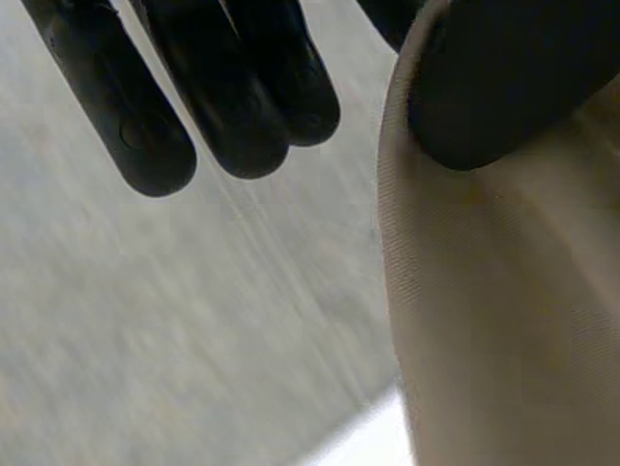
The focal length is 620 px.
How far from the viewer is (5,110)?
1.811ft

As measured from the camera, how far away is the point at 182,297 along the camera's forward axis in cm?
59.3

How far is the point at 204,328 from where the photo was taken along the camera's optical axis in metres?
0.598

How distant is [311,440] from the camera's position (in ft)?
2.053

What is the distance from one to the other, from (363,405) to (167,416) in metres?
0.196

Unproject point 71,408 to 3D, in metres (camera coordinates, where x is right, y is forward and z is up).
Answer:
(-0.209, 0.557, -0.154)

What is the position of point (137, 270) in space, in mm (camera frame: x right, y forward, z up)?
(-161, 582, -34)

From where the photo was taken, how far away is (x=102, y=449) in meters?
0.563

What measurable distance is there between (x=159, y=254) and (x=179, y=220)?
0.124 feet

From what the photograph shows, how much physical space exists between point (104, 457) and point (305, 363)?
7.91 inches

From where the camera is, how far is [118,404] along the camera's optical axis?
1.868 feet

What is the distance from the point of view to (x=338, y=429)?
24.99 inches

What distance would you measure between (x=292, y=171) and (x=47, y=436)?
329 millimetres

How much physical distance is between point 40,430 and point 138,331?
11.4 centimetres

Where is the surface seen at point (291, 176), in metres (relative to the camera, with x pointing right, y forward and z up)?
(-0.019, 0.636, 0.059)

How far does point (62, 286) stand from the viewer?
0.560 m

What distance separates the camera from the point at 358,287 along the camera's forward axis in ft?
2.140

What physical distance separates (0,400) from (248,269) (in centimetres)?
24.2
